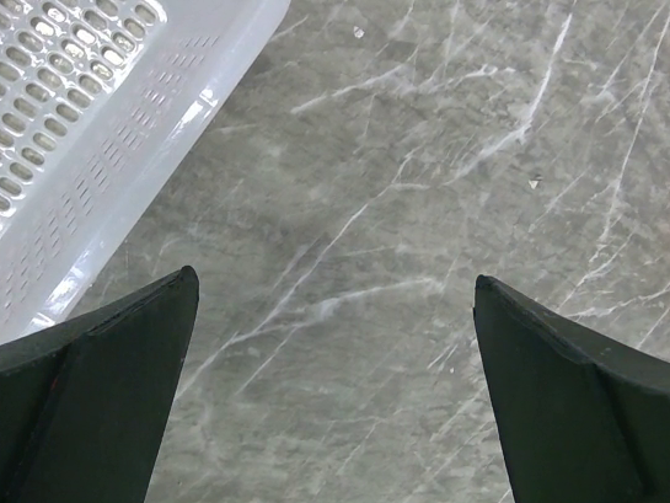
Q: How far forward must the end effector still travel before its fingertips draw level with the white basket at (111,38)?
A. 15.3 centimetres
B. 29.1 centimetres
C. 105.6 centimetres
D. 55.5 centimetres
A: A. 15.3 centimetres
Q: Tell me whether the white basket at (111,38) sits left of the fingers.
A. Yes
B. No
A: A. Yes
